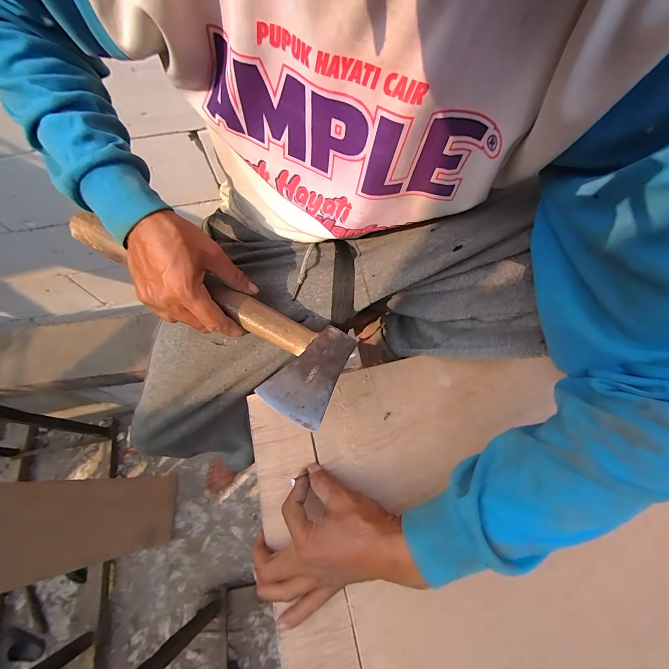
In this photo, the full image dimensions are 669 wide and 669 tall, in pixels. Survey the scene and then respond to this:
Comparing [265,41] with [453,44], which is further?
[265,41]

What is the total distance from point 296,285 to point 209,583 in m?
2.38

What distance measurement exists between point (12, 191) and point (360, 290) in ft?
3.48

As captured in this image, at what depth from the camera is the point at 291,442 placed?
1.164 feet

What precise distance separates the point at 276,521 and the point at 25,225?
3.647ft

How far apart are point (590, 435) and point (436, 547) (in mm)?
137

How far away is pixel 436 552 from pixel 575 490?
0.11 m

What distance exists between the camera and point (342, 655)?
0.899ft

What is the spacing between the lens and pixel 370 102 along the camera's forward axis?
0.19 m

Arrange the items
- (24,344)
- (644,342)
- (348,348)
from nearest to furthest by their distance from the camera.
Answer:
(644,342) < (348,348) < (24,344)

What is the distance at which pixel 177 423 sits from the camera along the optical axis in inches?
16.94

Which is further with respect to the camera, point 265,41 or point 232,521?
point 232,521

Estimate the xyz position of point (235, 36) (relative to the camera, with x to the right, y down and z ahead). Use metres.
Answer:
(-0.063, -0.189, 0.192)

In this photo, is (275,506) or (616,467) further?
(275,506)

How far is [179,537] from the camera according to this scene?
81.20 inches

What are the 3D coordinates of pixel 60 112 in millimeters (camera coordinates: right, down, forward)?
(-228, -185, 252)

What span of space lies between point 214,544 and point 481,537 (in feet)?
7.80

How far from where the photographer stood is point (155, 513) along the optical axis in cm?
194.8

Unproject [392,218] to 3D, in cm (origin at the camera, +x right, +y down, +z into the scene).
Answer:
(5.5, -11.1, 28.8)

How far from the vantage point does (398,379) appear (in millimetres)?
400

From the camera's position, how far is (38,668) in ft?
5.15

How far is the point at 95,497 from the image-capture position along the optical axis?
1798mm

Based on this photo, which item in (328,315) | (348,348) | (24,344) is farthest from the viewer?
(24,344)
